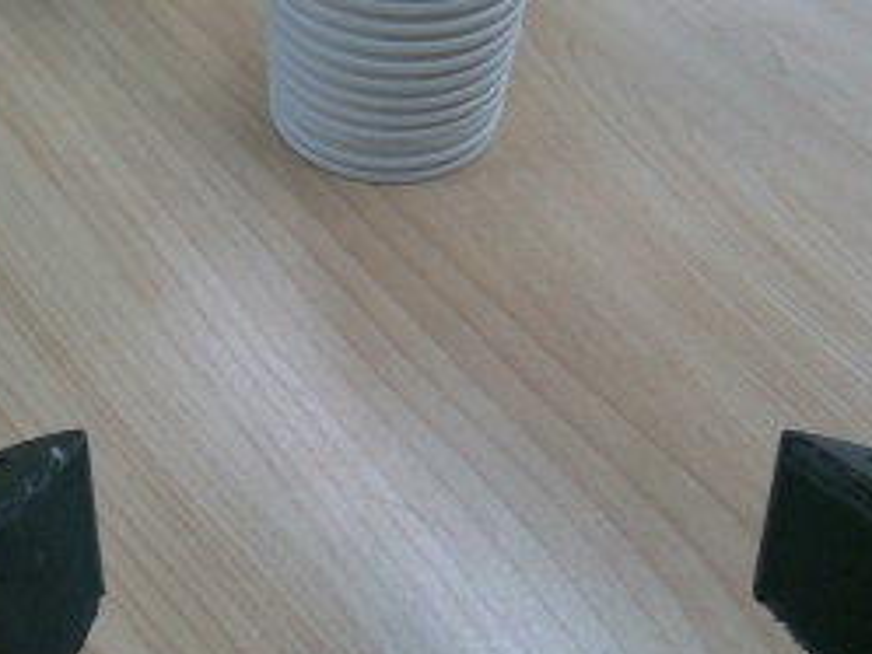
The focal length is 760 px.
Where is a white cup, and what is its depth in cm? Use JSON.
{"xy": [390, 68], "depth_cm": 19.1}
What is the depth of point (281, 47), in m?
0.208
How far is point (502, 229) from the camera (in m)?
0.218
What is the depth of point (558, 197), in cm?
22.5
